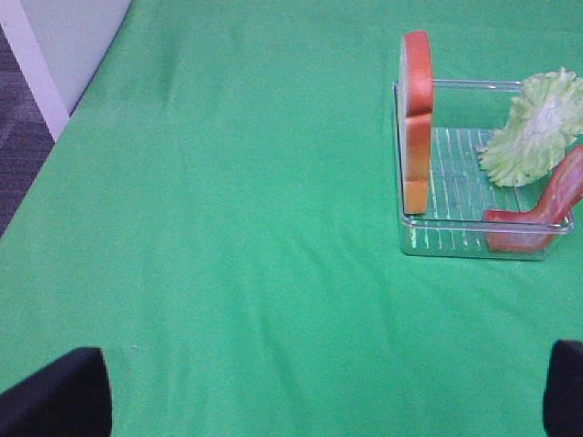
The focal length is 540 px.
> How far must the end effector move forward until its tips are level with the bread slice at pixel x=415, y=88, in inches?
12.4in
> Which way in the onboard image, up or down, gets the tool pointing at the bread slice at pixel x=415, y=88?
up
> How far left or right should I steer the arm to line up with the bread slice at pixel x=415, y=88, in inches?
right: 2.8in
